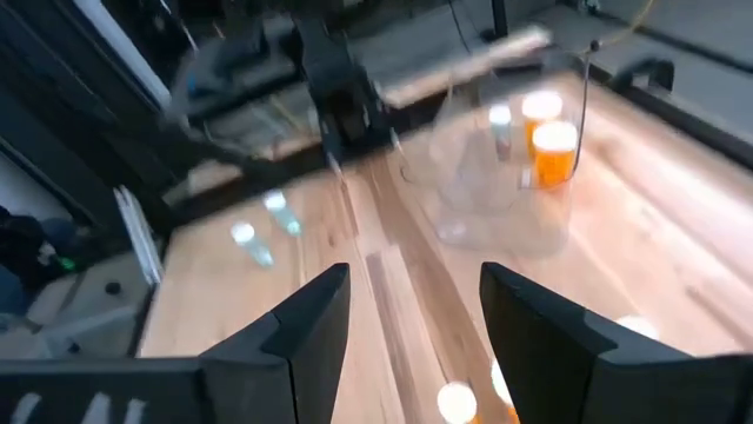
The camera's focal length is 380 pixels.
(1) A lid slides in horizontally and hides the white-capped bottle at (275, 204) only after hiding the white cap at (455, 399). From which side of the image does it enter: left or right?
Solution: Right.
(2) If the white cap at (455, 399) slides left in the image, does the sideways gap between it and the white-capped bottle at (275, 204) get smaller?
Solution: Yes.
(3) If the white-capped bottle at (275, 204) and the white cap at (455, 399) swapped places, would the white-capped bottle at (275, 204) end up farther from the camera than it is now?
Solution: No.
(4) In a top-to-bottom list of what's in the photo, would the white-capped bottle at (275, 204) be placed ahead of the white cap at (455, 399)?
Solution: Yes.
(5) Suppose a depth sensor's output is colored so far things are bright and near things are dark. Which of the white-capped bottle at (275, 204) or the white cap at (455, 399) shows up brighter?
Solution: The white-capped bottle.
